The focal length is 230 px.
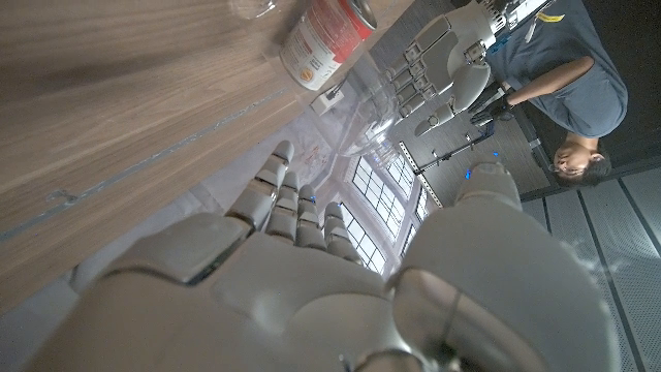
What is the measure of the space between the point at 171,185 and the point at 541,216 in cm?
227.4

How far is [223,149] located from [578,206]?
2.322 meters

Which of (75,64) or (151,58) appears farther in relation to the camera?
(151,58)

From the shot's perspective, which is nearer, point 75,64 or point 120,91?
point 75,64

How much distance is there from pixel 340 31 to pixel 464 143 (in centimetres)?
198.4

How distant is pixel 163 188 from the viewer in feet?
1.308

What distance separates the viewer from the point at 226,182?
0.586 m

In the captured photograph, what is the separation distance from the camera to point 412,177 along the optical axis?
1.159m

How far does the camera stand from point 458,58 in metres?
0.335

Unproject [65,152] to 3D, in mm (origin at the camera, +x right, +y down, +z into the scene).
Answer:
(-204, -29, 174)

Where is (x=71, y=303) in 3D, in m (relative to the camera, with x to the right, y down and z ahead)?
(-0.439, 0.169, 0.383)

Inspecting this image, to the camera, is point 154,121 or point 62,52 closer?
point 62,52

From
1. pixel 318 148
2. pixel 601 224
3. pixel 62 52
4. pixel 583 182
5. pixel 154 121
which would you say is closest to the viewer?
pixel 62 52

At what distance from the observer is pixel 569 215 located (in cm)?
165.5

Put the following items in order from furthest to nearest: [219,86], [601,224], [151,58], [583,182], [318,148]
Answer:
1. [601,224]
2. [583,182]
3. [318,148]
4. [219,86]
5. [151,58]

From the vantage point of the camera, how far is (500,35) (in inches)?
12.38

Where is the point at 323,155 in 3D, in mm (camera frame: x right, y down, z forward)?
(-40, -128, 830)

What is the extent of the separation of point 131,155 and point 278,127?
1.676 feet

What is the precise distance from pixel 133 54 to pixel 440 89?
0.369 metres

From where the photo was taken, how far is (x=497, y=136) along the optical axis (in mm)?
1755

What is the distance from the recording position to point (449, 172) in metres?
2.084

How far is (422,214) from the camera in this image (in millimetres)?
1127

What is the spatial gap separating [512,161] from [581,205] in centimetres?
51.6
